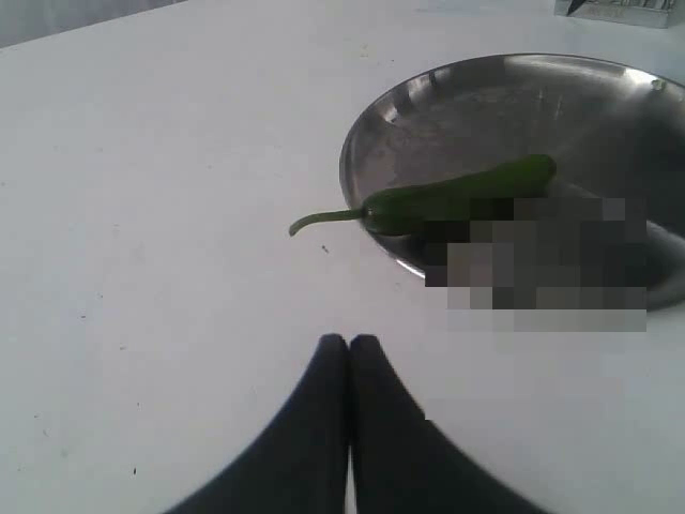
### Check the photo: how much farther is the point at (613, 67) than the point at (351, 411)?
304 mm

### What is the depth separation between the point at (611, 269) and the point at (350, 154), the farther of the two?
82 mm

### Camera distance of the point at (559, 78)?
408 mm

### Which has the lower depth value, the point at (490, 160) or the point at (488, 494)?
the point at (488, 494)

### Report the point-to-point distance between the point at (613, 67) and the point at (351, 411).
394 mm

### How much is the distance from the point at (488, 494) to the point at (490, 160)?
314 mm

